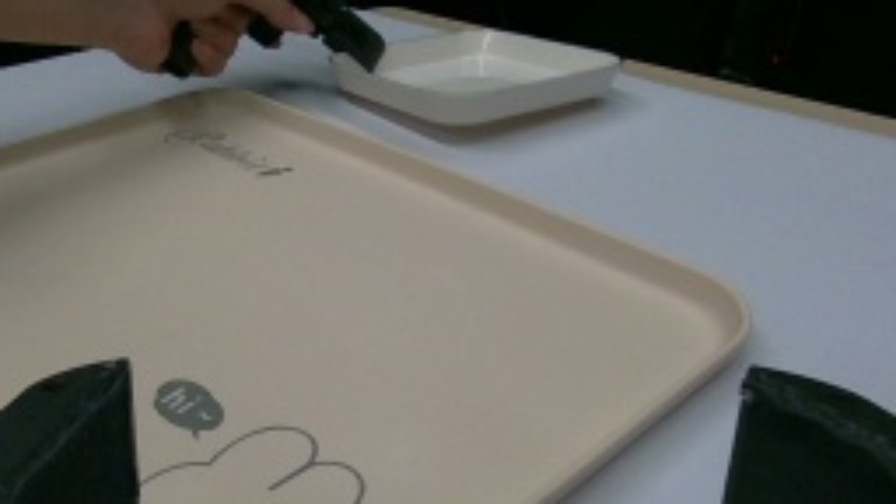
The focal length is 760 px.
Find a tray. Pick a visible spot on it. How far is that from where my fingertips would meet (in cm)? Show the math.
Where the fingertips would meet: at (415, 386), depth ≈ 11.2 cm
Tray: at (502, 64), depth ≈ 55.2 cm
Forward = object depth − fingertip depth = 55.2 − 11.2 = 44.0 cm
Right of the fingertips ≈ 9.8 cm
Down from the fingertips ≈ -20.8 cm
Straight-line distance = √(forward² + right² + down²) = √(44.0² + 9.8² + (-20.8)²) = 49.6 cm
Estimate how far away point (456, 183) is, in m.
0.372
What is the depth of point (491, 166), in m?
0.414
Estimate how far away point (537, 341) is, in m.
0.279
